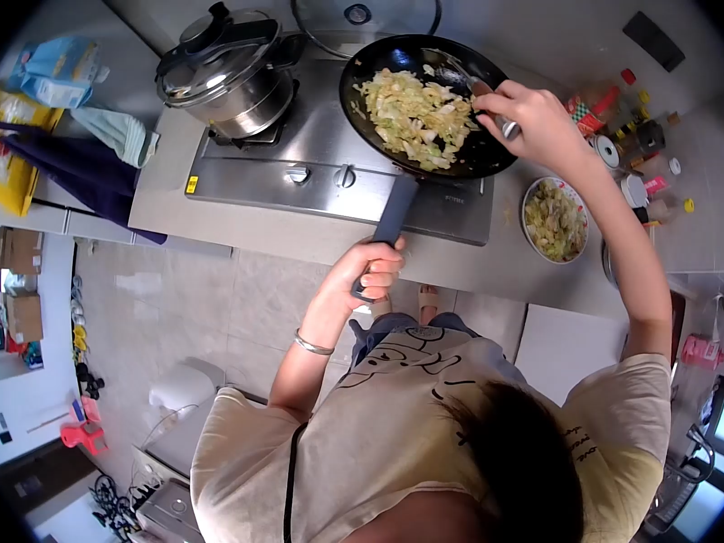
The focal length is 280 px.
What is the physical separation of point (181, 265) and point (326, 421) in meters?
1.710

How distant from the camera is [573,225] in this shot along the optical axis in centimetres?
47.8

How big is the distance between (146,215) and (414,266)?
765 mm

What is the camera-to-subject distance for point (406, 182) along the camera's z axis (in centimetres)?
36.4

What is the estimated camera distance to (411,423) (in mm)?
213

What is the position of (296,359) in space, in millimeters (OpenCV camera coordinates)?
(-88, 118, 353)

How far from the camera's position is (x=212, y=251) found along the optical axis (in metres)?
1.479

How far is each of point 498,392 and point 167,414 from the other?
1457mm

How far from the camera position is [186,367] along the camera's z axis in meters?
1.462

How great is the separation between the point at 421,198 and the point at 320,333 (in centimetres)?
32.5

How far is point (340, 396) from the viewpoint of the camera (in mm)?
265

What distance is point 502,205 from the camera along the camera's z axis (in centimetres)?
52.6

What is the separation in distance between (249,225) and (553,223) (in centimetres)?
65.1

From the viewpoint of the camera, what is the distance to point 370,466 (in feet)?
0.582

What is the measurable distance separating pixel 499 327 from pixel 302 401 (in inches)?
55.56

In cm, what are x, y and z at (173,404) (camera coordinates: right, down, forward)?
(-98.6, 68.2, 107.0)

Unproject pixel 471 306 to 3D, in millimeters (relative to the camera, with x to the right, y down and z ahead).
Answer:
(593, 192, 1424)

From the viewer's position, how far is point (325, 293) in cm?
32.5
